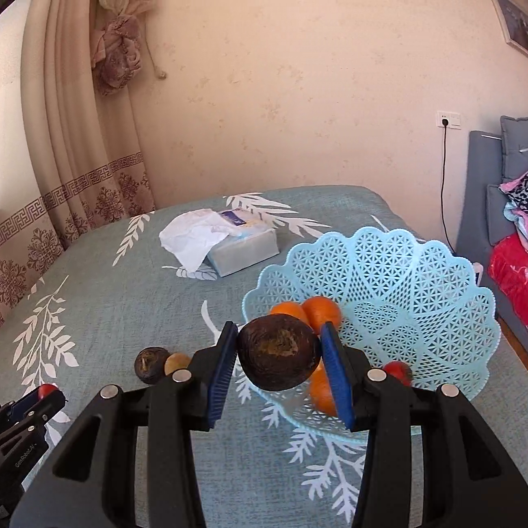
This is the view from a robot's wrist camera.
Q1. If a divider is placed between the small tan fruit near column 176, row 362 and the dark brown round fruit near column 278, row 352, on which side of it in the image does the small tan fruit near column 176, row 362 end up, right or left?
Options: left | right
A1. left

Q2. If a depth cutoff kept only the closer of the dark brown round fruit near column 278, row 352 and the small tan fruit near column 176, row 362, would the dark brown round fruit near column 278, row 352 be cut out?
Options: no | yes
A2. no

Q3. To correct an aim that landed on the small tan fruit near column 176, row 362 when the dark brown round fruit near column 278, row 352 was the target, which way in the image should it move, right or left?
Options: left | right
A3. right

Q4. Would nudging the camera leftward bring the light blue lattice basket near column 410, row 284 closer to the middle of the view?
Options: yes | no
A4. no

